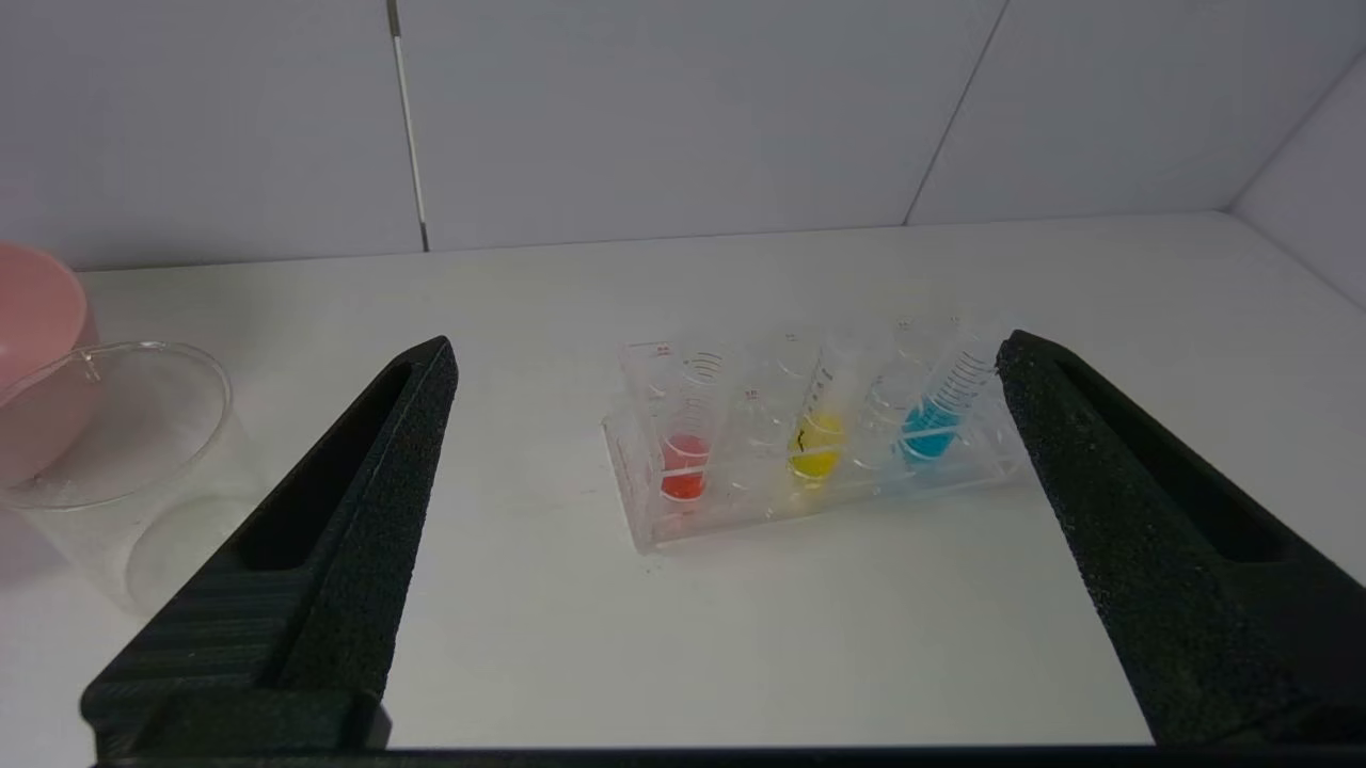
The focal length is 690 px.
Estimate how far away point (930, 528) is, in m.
0.410
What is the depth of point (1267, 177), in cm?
69.1
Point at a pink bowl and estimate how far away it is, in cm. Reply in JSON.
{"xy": [45, 310], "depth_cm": 35.4}
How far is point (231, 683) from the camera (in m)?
0.061
